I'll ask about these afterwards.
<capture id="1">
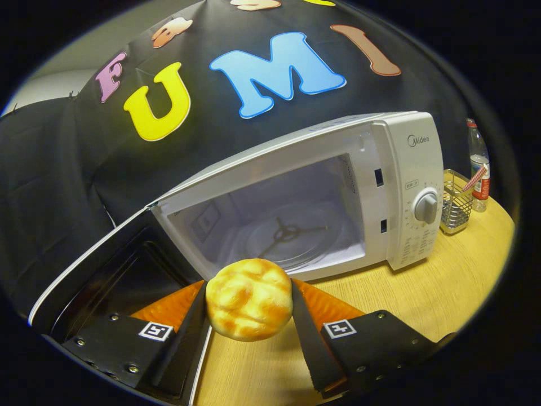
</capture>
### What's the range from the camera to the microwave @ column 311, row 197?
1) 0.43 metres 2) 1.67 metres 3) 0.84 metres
1)

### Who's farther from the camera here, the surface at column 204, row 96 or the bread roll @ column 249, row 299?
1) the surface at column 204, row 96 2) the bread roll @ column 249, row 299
1)

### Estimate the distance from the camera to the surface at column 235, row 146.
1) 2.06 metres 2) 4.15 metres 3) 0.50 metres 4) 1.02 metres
3)

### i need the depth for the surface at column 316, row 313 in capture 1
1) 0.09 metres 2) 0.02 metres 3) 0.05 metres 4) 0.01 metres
1)

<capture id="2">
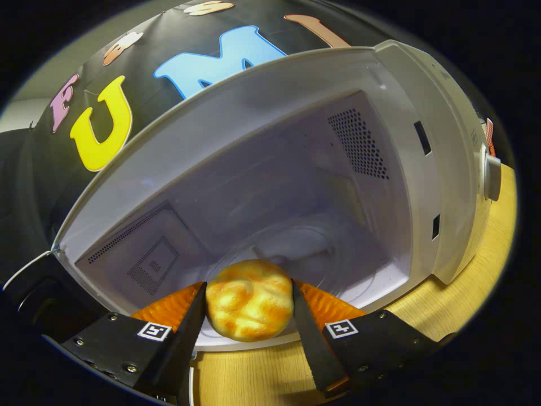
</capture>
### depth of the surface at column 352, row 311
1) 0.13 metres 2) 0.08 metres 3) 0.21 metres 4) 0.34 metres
2)

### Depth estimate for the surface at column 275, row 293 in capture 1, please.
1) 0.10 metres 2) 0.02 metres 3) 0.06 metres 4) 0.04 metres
1)

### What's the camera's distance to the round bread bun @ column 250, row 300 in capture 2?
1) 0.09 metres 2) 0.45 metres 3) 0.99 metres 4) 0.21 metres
1)

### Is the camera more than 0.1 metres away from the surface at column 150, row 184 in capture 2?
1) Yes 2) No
2)

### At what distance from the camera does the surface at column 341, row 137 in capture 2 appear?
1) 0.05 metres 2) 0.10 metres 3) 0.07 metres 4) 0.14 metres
4)

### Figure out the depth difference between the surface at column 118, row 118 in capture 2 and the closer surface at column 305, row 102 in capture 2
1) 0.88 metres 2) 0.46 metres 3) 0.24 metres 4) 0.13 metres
3)

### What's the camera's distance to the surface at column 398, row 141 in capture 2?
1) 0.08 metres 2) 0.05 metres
1)

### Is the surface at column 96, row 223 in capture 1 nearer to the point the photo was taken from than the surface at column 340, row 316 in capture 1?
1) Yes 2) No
2)

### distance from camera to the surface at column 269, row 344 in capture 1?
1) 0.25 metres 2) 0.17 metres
2)

